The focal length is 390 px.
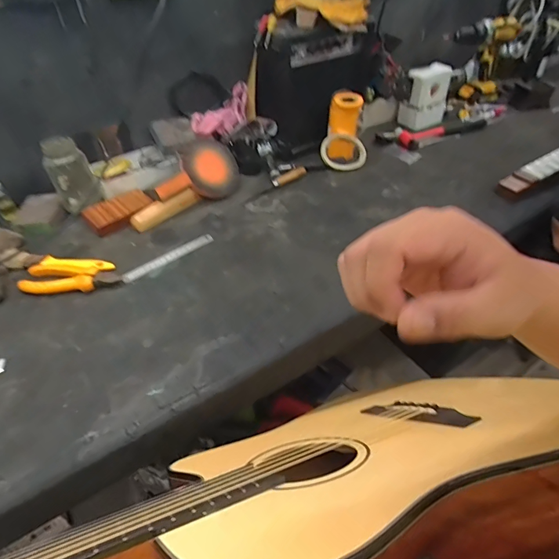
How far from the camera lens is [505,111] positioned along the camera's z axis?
105.6 centimetres

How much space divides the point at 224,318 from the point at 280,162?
0.471 metres

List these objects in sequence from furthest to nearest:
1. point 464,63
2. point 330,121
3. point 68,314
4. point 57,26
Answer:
1. point 464,63
2. point 330,121
3. point 57,26
4. point 68,314

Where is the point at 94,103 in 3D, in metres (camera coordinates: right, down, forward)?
(-0.355, -0.338, 0.739)

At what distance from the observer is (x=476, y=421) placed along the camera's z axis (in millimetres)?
387

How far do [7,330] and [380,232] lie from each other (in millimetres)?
567

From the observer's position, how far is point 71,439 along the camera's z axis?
1.445 feet

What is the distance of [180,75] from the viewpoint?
0.809 meters

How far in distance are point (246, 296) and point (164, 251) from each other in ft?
0.605

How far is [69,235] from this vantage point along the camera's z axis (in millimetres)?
715

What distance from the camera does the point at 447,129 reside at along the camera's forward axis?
3.326 ft

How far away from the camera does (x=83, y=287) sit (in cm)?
59.7

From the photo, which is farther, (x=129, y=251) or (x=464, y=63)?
(x=464, y=63)

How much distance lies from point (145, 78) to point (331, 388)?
0.908 metres

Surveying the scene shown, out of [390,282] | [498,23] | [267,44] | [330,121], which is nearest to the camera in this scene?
[390,282]

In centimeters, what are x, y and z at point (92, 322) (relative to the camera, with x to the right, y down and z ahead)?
(-27.2, 6.2, 56.4)

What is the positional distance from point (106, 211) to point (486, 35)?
3.403 ft

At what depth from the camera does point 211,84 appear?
0.852 m

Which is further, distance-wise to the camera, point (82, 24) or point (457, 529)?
point (82, 24)

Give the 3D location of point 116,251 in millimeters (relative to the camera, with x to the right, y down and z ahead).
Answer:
(-288, -49, 684)

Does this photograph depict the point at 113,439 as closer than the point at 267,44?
Yes

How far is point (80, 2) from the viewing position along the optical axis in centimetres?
63.7

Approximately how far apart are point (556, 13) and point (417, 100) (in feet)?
1.802
